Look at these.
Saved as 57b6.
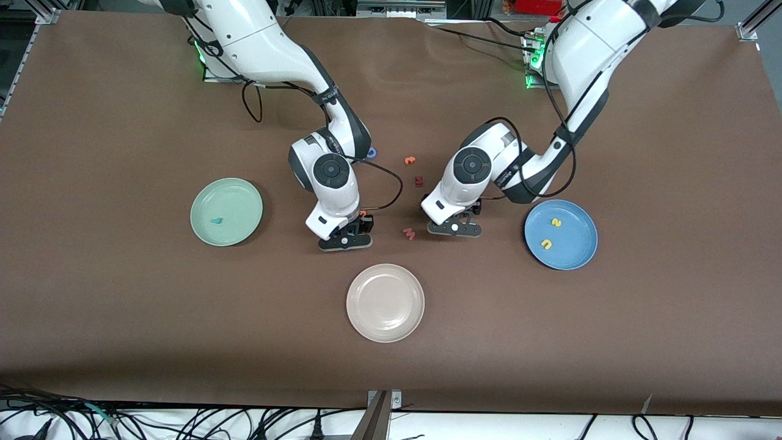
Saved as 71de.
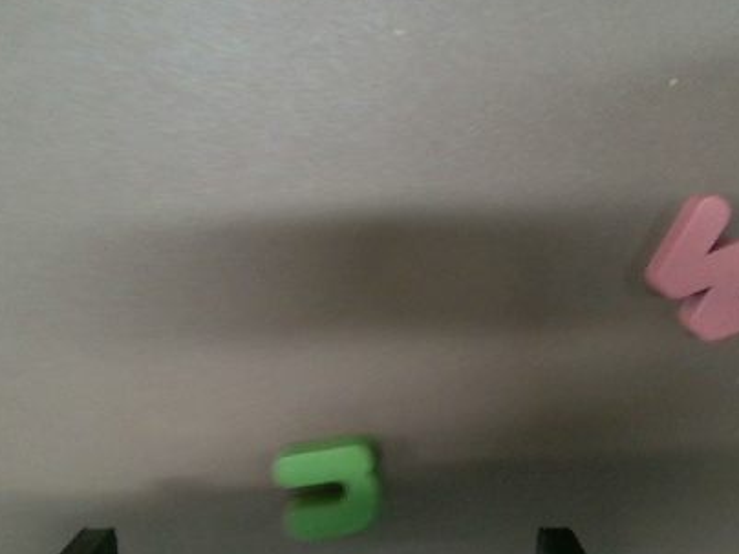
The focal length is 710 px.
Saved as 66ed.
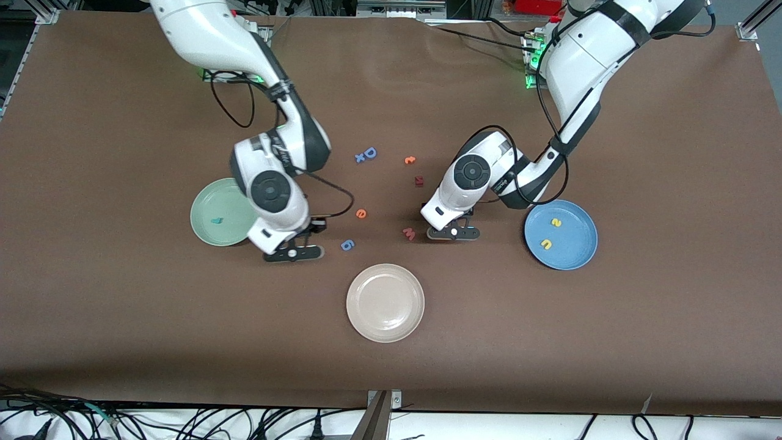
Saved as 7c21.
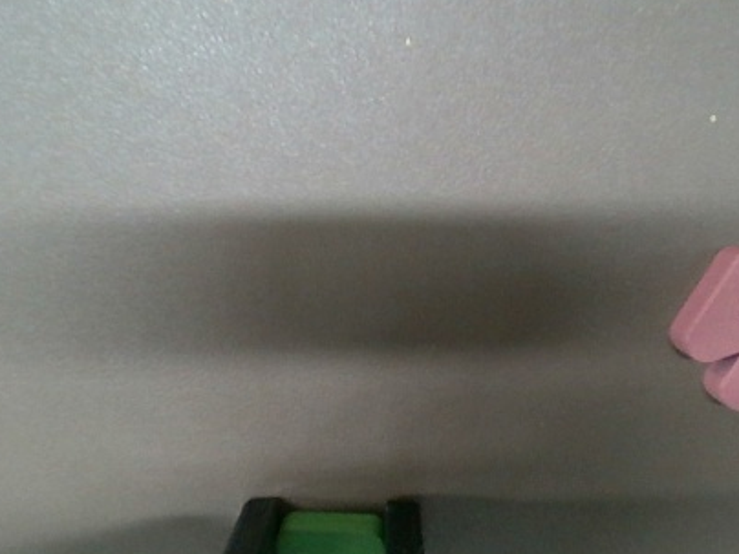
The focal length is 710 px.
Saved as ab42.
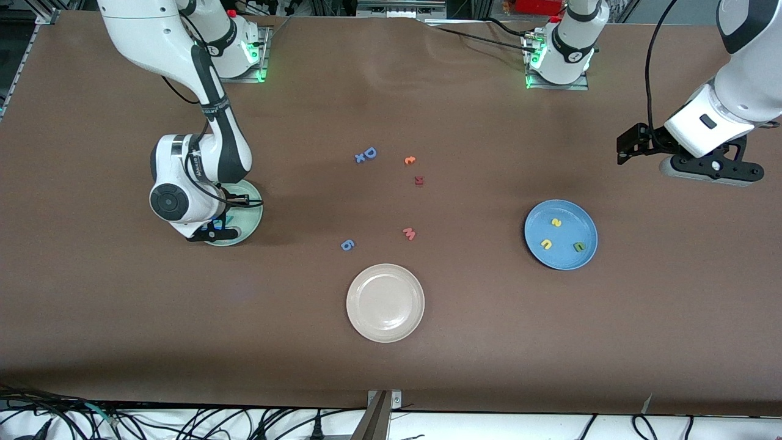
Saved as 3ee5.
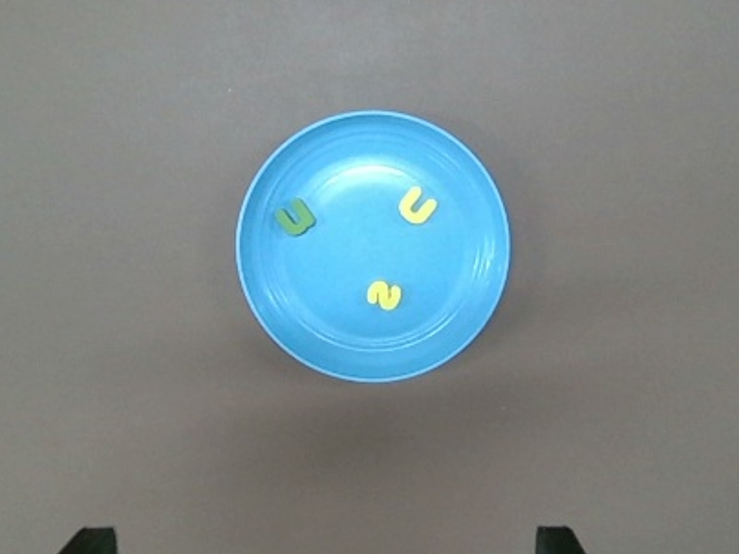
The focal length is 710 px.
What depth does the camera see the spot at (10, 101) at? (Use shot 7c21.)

13.6 cm

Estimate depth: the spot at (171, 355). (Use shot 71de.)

17.3 cm

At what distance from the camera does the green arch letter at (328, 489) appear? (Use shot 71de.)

18.2 cm

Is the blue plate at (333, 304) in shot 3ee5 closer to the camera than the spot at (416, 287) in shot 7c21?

no

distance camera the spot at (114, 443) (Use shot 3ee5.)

56.1 cm

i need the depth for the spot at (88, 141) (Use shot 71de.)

16.3 cm

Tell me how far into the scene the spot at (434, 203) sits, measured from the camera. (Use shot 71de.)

16.8 cm

